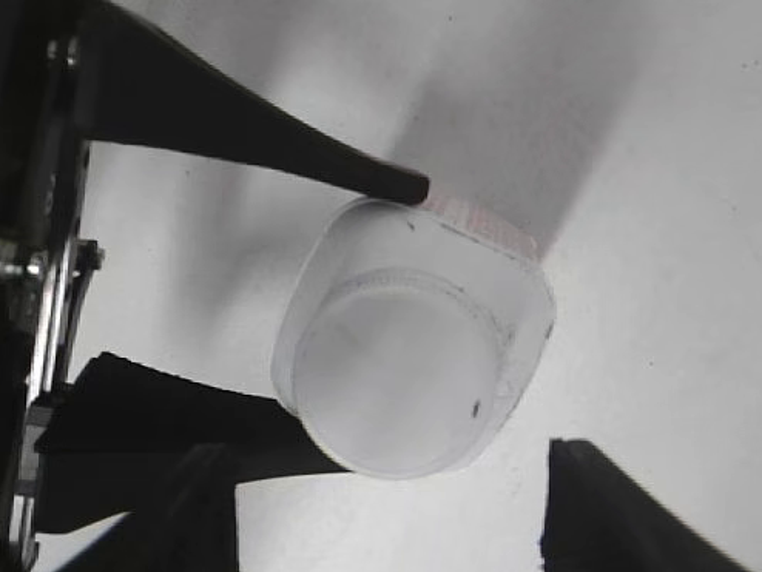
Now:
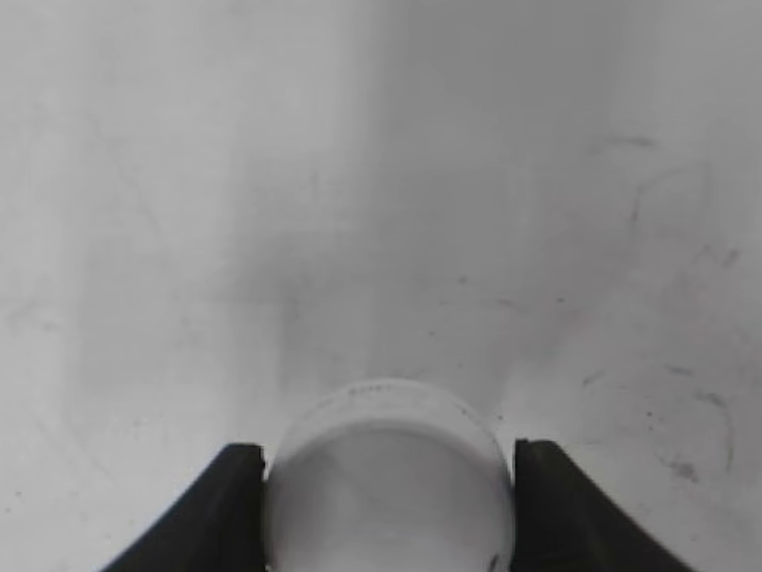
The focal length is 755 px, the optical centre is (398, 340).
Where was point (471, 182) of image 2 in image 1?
out of view
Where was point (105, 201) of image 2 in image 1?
out of view
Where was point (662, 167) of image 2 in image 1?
out of view
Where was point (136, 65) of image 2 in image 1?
out of view
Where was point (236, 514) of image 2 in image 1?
on the gripper
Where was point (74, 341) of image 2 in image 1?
out of view
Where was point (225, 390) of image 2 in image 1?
out of view
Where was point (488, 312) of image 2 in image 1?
out of view
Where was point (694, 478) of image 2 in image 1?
out of view
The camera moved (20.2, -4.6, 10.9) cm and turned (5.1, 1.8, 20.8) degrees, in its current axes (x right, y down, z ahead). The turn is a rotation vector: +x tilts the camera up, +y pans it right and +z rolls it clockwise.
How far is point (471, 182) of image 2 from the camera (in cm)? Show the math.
Match in image 1: out of view, so can't triangulate
Depth ≈ 12.9 cm
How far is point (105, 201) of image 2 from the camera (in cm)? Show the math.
Match in image 1: out of view, so can't triangulate
Depth ≈ 13.0 cm
